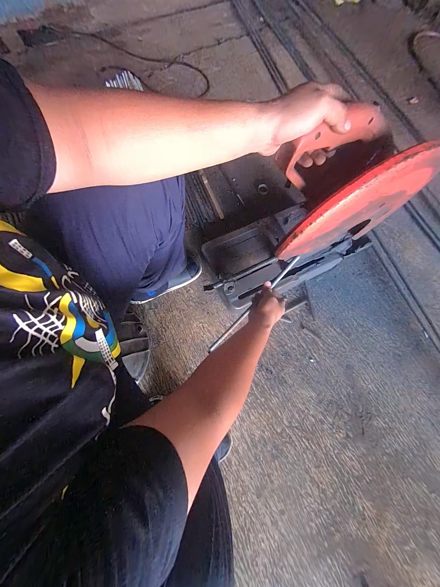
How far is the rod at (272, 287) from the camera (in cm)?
55.7
